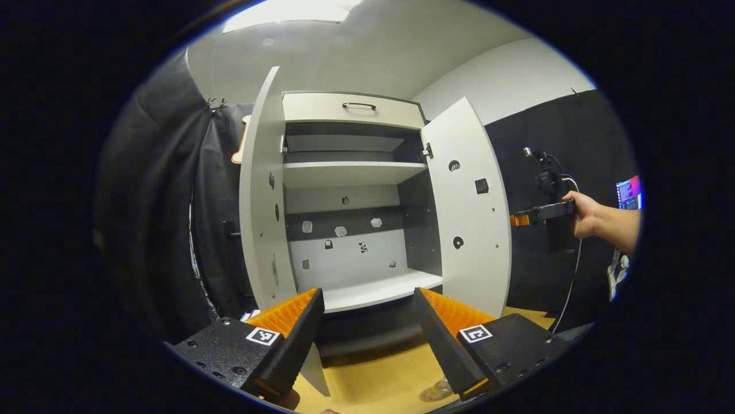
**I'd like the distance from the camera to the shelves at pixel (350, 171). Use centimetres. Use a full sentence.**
The distance between the lens and the shelves at pixel (350, 171) is 56.8 centimetres.

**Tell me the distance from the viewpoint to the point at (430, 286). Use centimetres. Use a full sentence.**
Along the camera's viewing axis, the point at (430, 286) is 51.1 centimetres out.

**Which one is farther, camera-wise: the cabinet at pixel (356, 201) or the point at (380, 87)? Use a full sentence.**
When the cabinet at pixel (356, 201) and the point at (380, 87) are compared by camera distance, the farther is the point at (380, 87).

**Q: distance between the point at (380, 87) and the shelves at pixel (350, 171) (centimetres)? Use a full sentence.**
The vector from the point at (380, 87) to the shelves at pixel (350, 171) has a length of 187.7 centimetres.

